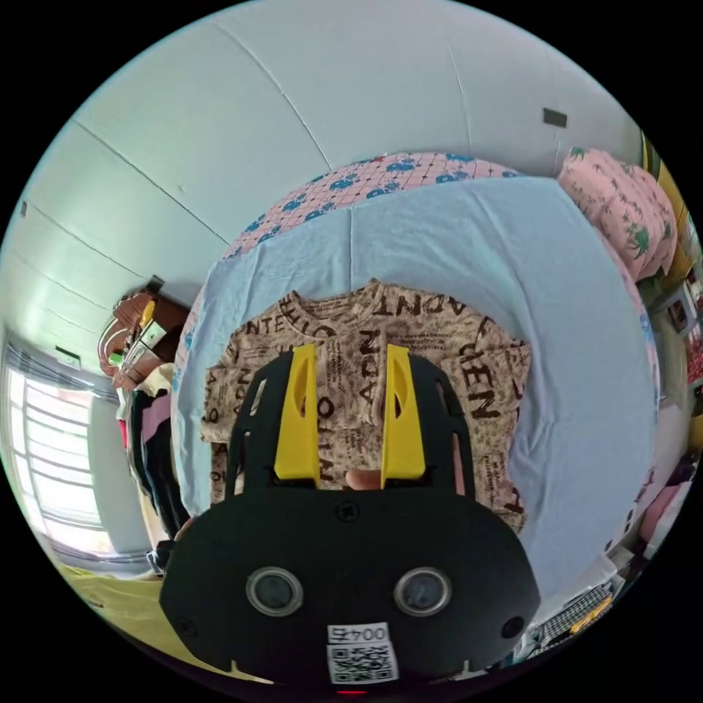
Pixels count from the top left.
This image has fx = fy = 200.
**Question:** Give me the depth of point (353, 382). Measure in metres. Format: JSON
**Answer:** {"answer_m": 0.292}

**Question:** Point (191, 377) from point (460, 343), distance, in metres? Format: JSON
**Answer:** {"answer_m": 0.688}

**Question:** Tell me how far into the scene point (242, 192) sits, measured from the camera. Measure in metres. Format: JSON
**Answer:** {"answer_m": 0.579}

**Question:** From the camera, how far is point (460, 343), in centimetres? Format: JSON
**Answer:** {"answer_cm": 25.0}

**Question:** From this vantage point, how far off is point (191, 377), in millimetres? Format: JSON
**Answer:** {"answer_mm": 499}

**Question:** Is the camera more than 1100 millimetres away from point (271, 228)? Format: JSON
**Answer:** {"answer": false}

